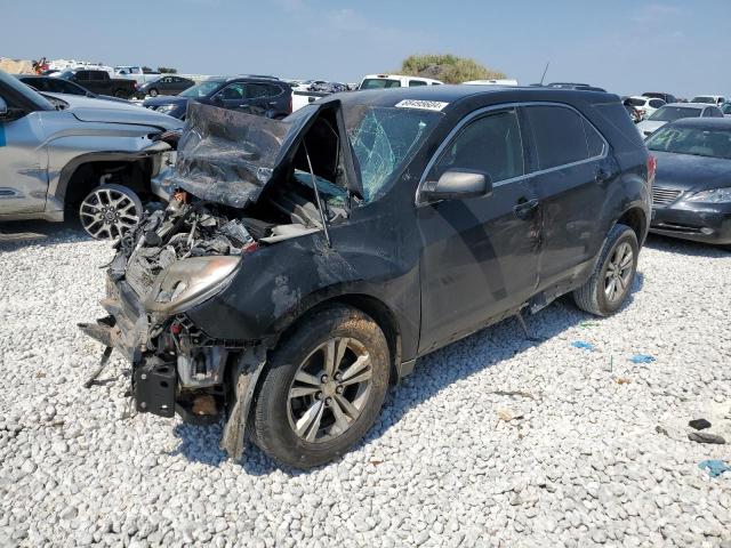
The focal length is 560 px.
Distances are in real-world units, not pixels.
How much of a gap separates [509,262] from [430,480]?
1.51 meters

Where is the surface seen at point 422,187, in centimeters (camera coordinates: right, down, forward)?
(32, -49, 318)

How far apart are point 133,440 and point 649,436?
302cm

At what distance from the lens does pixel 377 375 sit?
3.11 m

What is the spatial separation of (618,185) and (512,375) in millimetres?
1868

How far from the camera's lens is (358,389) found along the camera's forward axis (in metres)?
3.13

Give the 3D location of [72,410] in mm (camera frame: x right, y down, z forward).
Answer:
(-1787, 833, 3430)

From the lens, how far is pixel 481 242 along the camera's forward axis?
348cm

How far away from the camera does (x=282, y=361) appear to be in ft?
8.84

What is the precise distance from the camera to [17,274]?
5.53 metres

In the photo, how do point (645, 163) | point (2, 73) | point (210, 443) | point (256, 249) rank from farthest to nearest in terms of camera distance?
point (2, 73)
point (645, 163)
point (210, 443)
point (256, 249)

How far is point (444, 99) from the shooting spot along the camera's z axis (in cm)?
357

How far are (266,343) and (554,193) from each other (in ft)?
7.90

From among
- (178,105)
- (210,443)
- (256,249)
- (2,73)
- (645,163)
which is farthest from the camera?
(178,105)

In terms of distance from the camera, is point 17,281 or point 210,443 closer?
point 210,443

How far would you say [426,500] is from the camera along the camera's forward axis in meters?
2.86

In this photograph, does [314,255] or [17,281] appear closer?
[314,255]

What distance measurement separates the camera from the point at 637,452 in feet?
10.5

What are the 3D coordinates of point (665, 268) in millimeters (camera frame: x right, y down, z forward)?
(3535, -61, 6629)

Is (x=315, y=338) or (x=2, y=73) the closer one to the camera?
(x=315, y=338)

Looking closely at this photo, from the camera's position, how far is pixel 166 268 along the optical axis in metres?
2.85

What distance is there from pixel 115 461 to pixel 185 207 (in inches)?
60.6

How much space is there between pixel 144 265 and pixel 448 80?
37.8m
